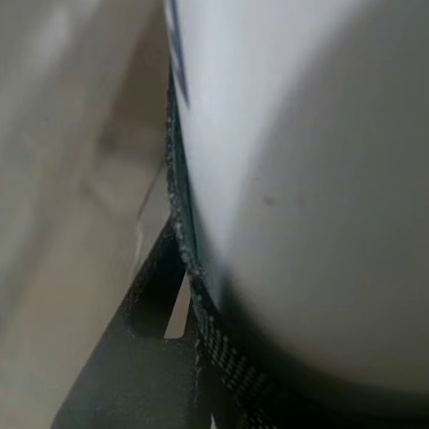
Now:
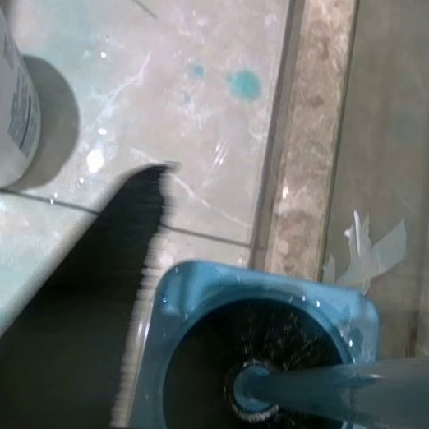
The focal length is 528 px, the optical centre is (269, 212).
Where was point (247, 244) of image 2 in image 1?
out of view
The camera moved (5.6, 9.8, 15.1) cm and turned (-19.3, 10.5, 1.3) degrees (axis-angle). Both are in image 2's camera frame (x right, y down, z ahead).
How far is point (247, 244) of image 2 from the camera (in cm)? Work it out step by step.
Same point in image 1: out of view, so can't triangulate
Depth ≈ 39.0 cm
